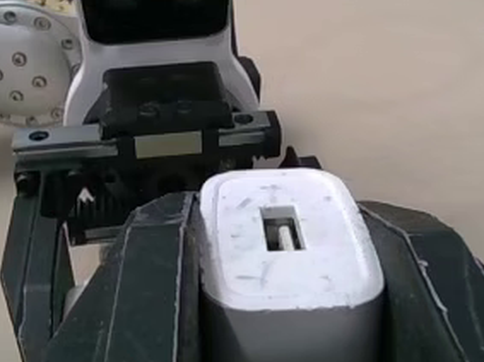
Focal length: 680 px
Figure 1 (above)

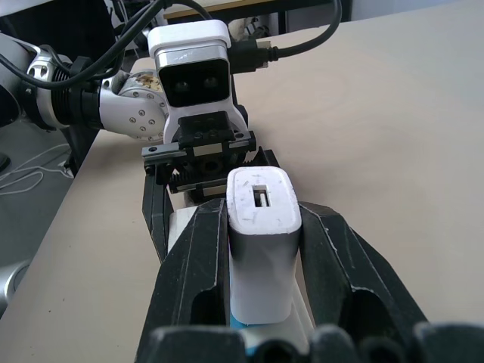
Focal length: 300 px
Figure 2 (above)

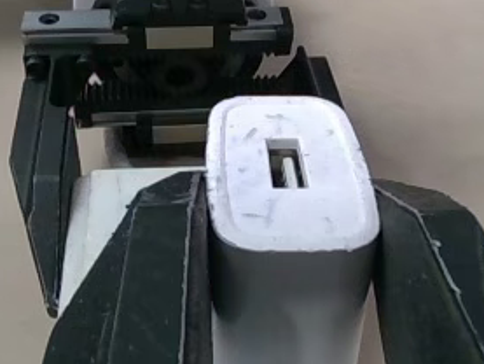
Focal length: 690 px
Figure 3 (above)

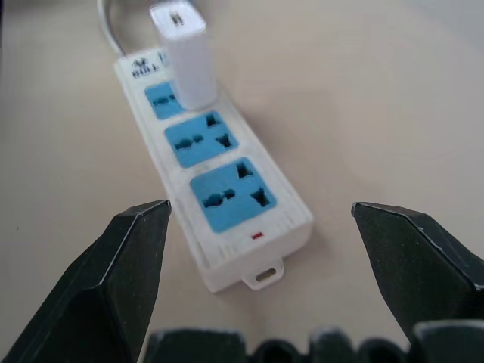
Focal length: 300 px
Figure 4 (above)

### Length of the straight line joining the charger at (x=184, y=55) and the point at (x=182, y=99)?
The direct distance between the charger at (x=184, y=55) and the point at (x=182, y=99) works out to 2.9 cm.

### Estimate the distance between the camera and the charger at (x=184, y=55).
Looking through the camera, the charger at (x=184, y=55) is about 16.7 cm away.

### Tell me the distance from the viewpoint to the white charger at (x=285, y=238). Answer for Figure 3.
The white charger at (x=285, y=238) appears at a camera distance of 8.7 cm.

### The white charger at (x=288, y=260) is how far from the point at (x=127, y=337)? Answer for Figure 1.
The straight-line distance between the point at (x=127, y=337) and the white charger at (x=288, y=260) is 2.5 cm.

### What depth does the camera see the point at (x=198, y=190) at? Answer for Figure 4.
As far as I can tell, the point at (x=198, y=190) is 15.7 cm from the camera.

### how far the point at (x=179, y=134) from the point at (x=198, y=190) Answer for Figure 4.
The estimated distance from the point at (x=198, y=190) to the point at (x=179, y=134) is 4.3 cm.

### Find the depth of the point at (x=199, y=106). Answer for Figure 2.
The scene depth at the point at (x=199, y=106) is 19.4 cm.

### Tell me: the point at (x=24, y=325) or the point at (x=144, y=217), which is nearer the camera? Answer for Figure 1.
Between the point at (x=24, y=325) and the point at (x=144, y=217), the lens is nearest to the point at (x=144, y=217).

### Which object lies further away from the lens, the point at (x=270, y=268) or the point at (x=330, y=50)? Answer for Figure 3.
Comparing the point at (x=270, y=268) with the point at (x=330, y=50), the object at greater depth is the point at (x=330, y=50).

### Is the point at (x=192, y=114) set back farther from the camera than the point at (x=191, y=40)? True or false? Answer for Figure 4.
True

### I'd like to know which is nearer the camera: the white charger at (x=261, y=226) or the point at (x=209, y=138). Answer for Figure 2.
Looking at the white charger at (x=261, y=226) and the point at (x=209, y=138), the camera sits closer to the white charger at (x=261, y=226).

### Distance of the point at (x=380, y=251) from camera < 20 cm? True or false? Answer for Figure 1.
True

